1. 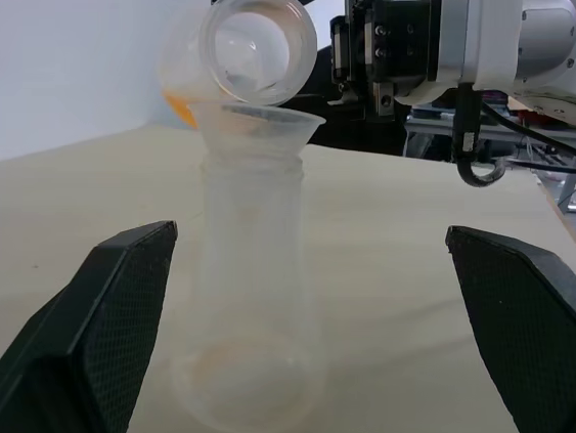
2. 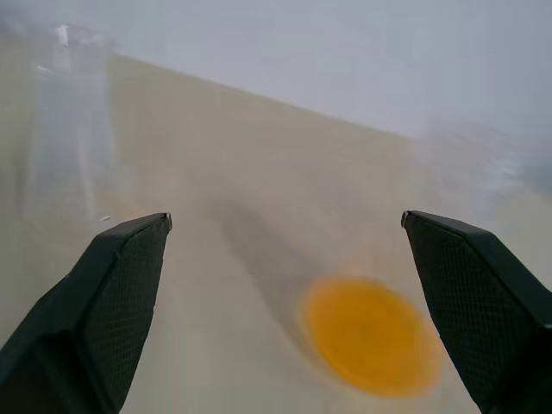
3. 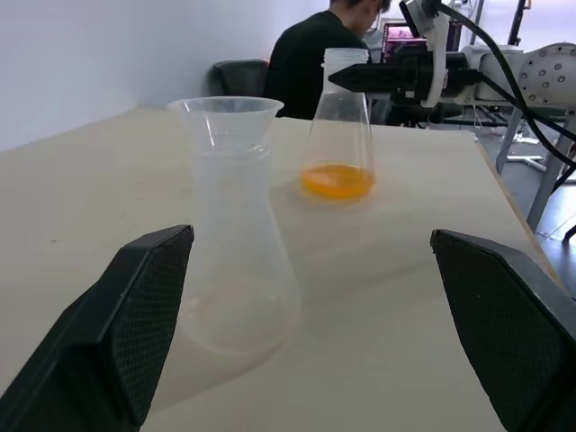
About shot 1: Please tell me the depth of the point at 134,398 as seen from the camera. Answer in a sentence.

The camera is 7.4 cm from the point at 134,398.

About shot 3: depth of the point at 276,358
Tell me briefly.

Estimated at 21.4 cm.

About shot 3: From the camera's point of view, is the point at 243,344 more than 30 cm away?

no

